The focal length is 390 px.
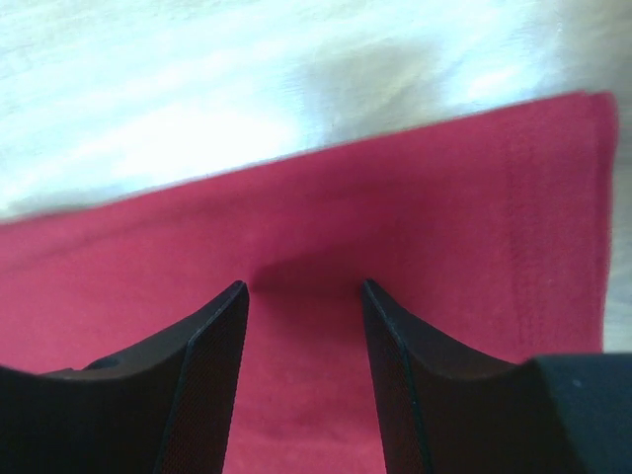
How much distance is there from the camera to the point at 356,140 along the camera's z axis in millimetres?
138

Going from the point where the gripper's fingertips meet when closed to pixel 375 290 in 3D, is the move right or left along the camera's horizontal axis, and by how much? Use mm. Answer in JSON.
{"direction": "right", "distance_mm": 25}

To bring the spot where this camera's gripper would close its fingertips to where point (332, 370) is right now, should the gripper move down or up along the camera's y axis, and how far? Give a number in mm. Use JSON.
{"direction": "down", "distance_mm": 36}

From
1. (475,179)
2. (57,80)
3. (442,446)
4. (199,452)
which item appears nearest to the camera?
(442,446)

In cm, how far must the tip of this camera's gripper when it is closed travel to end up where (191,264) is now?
4.7

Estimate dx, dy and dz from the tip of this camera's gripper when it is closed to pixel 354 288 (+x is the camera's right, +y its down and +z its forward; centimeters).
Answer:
(1.9, 0.0, 0.1)

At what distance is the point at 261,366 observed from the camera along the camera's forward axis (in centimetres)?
16.7

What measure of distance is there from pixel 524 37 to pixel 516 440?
4.82 inches

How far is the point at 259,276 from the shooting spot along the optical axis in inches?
6.01

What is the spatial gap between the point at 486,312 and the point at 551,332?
0.080 feet

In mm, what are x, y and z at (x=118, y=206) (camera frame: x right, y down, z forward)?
(-82, -13, 158)

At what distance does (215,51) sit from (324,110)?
0.044 metres

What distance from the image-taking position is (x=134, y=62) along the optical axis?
0.145 metres

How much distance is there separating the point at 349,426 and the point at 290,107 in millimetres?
134

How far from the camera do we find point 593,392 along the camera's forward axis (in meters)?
0.031

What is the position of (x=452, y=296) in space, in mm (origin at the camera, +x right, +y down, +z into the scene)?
(50, 21, 144)

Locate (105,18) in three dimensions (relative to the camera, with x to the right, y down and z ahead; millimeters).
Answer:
(-79, -82, 143)

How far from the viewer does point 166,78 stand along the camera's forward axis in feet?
0.475

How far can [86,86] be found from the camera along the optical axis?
0.498 ft

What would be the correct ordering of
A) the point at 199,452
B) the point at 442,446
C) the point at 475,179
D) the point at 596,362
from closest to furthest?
1. the point at 596,362
2. the point at 442,446
3. the point at 199,452
4. the point at 475,179

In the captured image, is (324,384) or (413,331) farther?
(324,384)

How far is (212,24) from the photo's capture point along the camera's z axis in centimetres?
13.6

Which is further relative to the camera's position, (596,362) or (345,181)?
(345,181)

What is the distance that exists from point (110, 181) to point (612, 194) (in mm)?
187

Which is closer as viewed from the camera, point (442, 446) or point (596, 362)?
point (596, 362)

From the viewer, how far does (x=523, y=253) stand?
13.4 cm

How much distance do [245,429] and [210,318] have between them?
9.7cm
